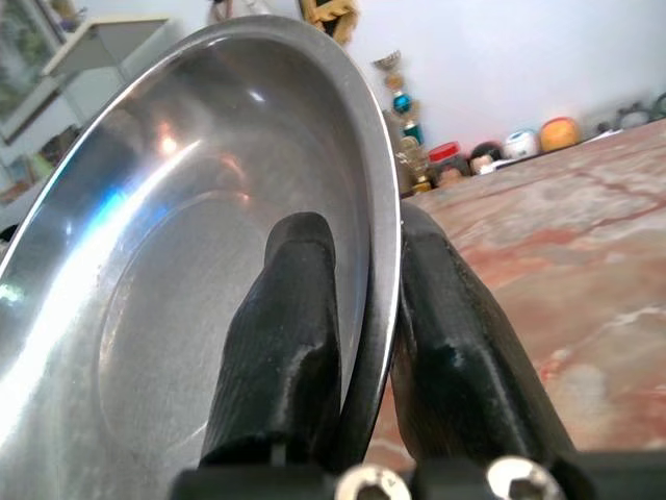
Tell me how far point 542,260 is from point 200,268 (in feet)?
1.303

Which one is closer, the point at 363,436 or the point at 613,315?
the point at 363,436

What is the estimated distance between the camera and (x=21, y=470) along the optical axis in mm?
148

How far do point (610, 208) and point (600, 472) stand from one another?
20.00 inches

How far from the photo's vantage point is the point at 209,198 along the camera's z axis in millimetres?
165

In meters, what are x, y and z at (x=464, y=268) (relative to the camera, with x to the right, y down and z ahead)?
(0.022, 0.003, 0.071)

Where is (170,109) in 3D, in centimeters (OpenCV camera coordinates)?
(-6.6, -5.7, 16.9)

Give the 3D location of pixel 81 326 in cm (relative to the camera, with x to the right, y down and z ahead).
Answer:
(-10.8, 3.2, 17.9)

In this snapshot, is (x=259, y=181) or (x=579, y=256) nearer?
(x=259, y=181)

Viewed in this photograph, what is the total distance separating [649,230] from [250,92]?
0.435 m

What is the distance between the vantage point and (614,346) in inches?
12.00

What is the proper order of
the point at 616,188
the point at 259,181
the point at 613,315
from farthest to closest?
the point at 616,188 → the point at 613,315 → the point at 259,181

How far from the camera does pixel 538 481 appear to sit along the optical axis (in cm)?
6.3

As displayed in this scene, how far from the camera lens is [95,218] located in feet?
0.612

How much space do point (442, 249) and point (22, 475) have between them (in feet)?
0.548

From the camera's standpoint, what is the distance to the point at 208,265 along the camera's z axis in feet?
0.496

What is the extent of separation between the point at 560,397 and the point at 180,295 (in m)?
0.259

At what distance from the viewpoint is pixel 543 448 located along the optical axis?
2.57 inches

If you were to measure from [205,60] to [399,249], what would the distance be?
120 mm

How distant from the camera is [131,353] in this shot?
0.519 feet

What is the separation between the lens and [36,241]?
18.3cm

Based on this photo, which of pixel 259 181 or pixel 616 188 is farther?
pixel 616 188

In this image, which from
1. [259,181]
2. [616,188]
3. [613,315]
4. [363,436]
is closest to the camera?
[363,436]
